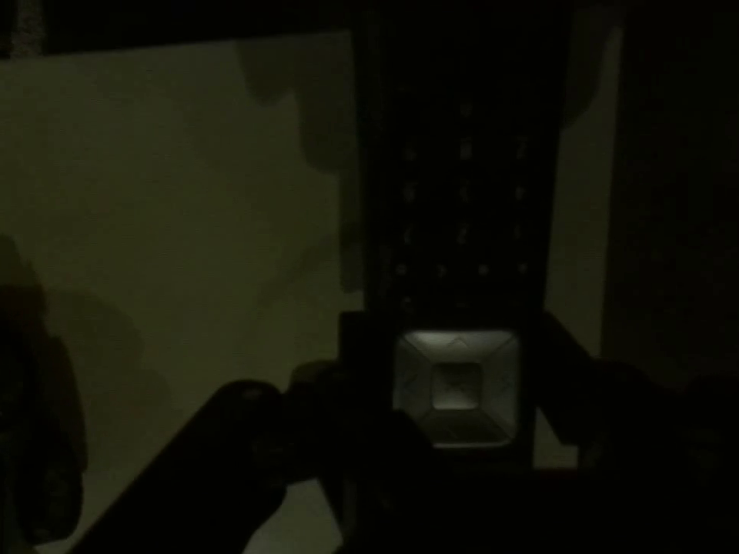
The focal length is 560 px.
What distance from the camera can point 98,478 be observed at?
18.1 cm

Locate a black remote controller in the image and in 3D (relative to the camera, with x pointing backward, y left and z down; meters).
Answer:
[459, 207], at (-0.130, -0.020, -0.016)

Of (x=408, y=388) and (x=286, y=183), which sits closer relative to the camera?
(x=408, y=388)

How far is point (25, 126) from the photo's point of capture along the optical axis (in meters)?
0.144

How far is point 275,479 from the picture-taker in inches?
4.60

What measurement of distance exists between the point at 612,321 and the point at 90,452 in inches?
7.08

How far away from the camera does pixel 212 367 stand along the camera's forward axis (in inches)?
6.91

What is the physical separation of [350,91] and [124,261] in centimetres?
8.1

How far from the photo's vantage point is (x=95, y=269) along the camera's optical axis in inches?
6.25

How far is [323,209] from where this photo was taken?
0.167 metres

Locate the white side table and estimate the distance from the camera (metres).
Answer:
(158, 153), 0.152 metres

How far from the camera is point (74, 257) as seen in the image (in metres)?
0.157

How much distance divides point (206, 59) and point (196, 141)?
2.2cm

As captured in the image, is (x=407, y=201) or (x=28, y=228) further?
(x=28, y=228)

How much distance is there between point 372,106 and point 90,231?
8.8cm

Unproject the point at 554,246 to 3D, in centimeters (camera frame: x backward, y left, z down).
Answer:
(-18.6, -6.0, -1.0)

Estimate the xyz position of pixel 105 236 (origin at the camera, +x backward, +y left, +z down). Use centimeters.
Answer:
(-15.6, 7.4, -1.1)

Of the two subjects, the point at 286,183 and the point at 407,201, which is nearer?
the point at 407,201

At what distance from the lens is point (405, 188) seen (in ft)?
0.419
